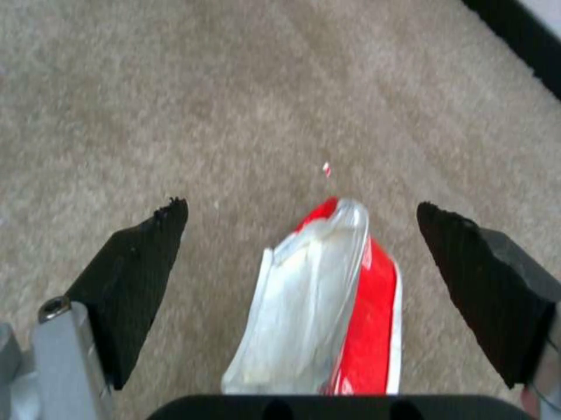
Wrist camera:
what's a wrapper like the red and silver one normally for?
Packaging a product, such as a snack.
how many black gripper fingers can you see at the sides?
There are two, one on each side.
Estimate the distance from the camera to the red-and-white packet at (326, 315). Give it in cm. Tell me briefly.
Somewhere near 13.9 cm.
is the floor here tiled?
No, it's beige carpet.
